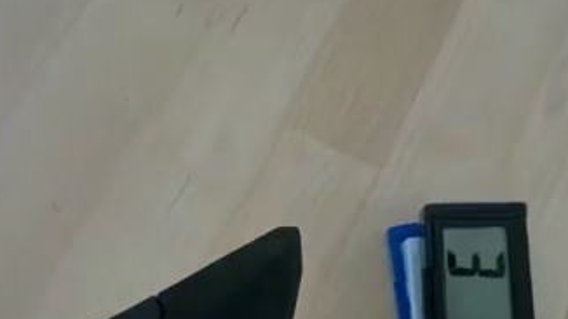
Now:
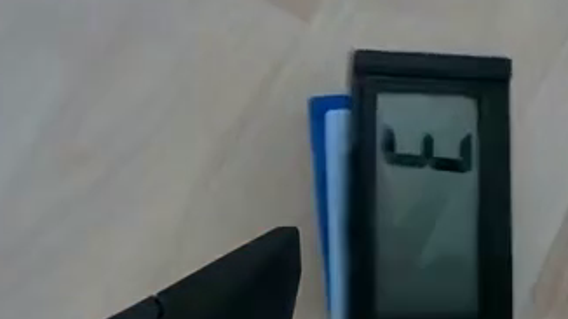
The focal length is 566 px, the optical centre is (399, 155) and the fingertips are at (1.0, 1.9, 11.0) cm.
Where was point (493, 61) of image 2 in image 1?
[514, 205]
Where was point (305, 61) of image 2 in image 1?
[382, 199]
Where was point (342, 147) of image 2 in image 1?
[419, 264]
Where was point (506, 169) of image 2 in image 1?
[527, 274]
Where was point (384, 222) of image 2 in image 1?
[451, 314]
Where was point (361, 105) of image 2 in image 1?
[433, 238]
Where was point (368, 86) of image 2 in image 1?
[437, 225]
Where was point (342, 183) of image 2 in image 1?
[420, 288]
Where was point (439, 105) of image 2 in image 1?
[481, 234]
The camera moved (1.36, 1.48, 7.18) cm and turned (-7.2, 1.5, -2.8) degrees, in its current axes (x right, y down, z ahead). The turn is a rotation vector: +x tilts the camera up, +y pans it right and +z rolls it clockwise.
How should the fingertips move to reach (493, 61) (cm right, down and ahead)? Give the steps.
In image 1: (514, 205)
Lens distortion: small
Without the rotation = (514, 205) rotated by (7.2, -1.5, 2.8) degrees = (497, 139)
Parallax in y = 139 - 61 = 78 px
Pixels from centre = 139 - 155 = -16 px
Depth = (focal length · move down - pixels from centre · move ahead) / parallax = (566 · 1.48 - (-16) · 7.18) / 78 = (837.68 - (-114.88)) / 78 = 952.56 / 78 = 12.2 cm
Right of the camera = (x - centre x) · depth / focal length = (493 - 399) · 12.2 / 566 = 2.0 cm
Down from the camera = (y - centre y) · depth / focal length = (61 - 155) · 12.2 / 566 = -2.0 cm
From the fingertips = (right, down, depth) - fingertips = (2.0, -2.0, 12.2) - (1.0, 1.9, 11.0) = (1.0, -3.9, 1.2) cm
If I closed now, would that point be between the fingertips? no
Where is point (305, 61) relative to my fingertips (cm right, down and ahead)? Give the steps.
In image 1: (382, 199)
Lens distortion: small
Without the rotation = (382, 199) rotated by (7.2, -1.5, 2.8) degrees = (367, 127)
Parallax in y = 127 - 61 = 66 px
Pixels from centre = 127 - 155 = -28 px
Depth = (focal length · move down - pixels from centre · move ahead) / parallax = (566 · 1.48 - (-28) · 7.18) / 66 = (837.68 - (-201.04)) / 66 = 1038.72 / 66 = 15.7 cm
Right of the camera = (x - centre x) · depth / focal length = (305 - 399) · 15.7 / 566 = -2.6 cm
Down from the camera = (y - centre y) · depth / focal length = (61 - 155) · 15.7 / 566 = -2.6 cm
From the fingertips = (right, down, depth) - fingertips = (-2.6, -2.6, 15.7) - (1.0, 1.9, 11.0) = (-3.6, -4.5, 4.7) cm
If I closed now, would that point be between the fingertips? no
